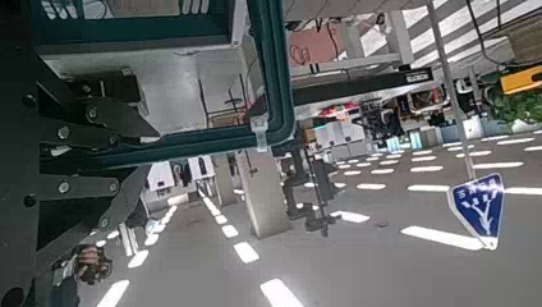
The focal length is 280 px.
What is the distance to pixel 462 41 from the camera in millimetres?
4047

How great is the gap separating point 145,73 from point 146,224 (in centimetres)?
140.8

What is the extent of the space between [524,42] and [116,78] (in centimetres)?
388.6

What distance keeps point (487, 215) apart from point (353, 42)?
1.613m

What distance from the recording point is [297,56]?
2.233 meters

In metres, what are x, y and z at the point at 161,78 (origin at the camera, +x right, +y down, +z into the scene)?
(-1.147, -0.811, 2.857)

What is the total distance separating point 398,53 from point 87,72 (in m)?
2.430

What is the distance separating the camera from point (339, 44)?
2372 millimetres

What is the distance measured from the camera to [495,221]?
189.5 cm

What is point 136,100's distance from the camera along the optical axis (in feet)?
7.409

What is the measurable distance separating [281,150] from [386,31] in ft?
3.483

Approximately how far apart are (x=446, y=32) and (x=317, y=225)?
3329mm

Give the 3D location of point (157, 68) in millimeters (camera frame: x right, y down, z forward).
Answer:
(-1068, -825, 2570)

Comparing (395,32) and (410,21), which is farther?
(410,21)

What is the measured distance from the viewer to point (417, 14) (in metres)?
2.911

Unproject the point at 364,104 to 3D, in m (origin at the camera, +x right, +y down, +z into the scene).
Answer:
(0.696, -0.399, 2.093)

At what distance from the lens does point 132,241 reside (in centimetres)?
235.4

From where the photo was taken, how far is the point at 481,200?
1.897 meters

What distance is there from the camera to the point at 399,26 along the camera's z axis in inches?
70.50
